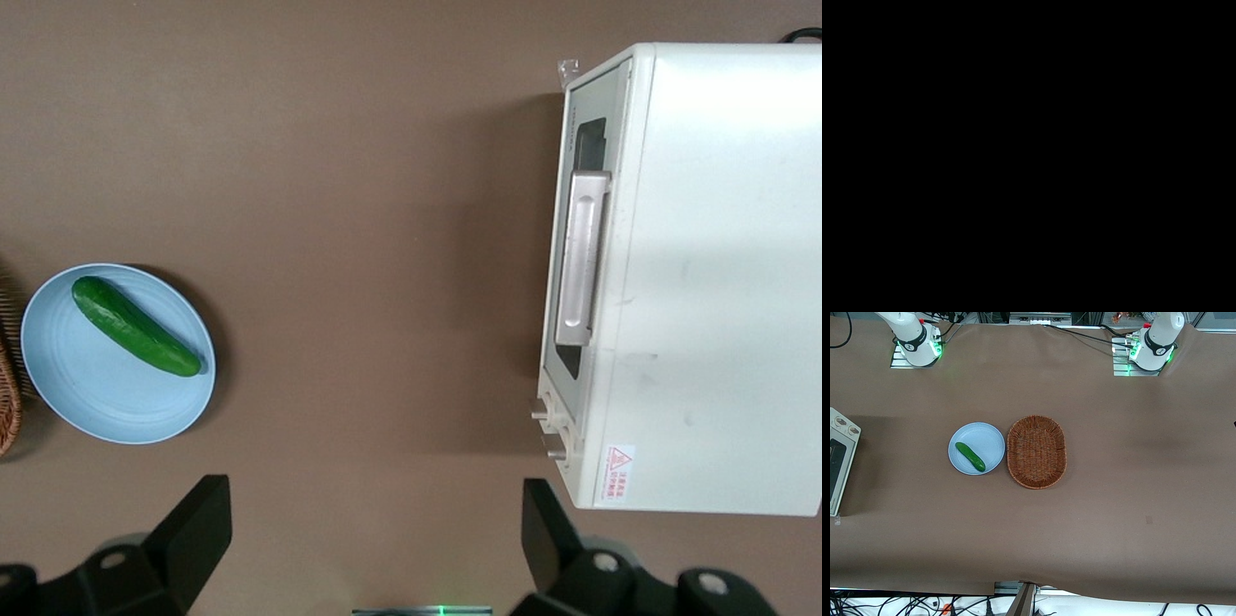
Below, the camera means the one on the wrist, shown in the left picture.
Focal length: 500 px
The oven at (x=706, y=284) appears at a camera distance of 35.7 cm.
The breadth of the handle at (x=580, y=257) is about 2.4 cm.
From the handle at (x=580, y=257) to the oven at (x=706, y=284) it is 9.2 cm.
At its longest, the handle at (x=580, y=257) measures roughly 13.3 cm.
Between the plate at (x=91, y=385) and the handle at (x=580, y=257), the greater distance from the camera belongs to the plate.
